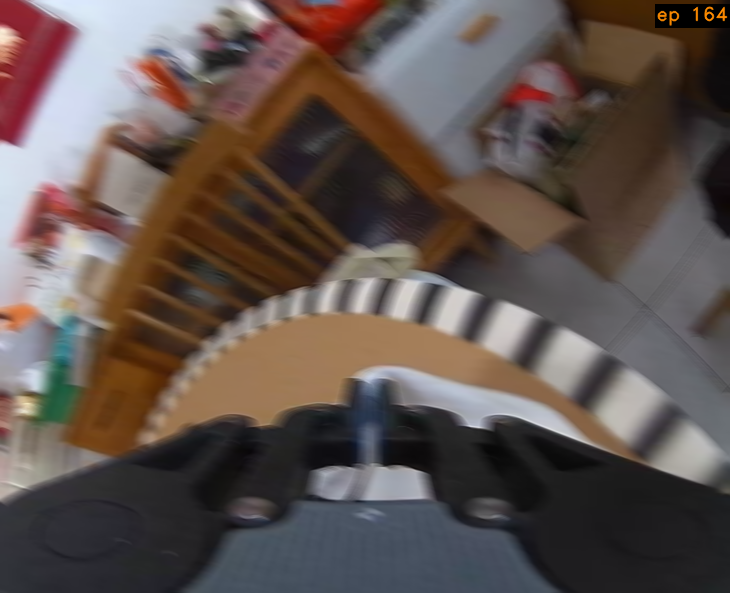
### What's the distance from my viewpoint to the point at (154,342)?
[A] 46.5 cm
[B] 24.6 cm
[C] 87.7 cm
[C]

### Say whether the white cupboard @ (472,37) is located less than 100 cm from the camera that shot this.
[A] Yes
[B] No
[A]

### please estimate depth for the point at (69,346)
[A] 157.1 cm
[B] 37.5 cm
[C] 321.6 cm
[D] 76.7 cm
[D]

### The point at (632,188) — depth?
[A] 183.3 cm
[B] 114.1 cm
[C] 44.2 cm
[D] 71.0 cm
[D]

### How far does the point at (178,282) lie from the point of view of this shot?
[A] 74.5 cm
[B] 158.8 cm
[A]

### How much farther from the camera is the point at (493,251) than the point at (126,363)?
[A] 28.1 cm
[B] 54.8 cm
[A]

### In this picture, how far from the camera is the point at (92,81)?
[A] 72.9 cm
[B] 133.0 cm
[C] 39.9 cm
[A]

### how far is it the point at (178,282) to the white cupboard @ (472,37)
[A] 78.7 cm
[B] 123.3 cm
[A]

